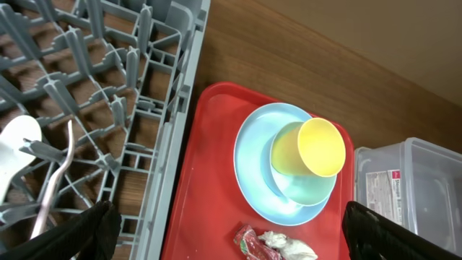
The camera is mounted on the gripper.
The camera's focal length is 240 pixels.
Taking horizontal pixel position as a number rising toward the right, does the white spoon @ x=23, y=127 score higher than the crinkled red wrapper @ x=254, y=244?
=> No.
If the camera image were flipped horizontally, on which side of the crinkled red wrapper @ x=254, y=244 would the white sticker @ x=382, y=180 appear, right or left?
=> Left.
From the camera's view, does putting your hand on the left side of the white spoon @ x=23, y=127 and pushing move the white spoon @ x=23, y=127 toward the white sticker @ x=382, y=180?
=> Yes.
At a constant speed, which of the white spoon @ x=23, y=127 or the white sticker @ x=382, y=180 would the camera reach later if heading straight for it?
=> The white sticker.
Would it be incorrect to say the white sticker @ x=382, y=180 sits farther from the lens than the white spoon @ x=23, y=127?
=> No.
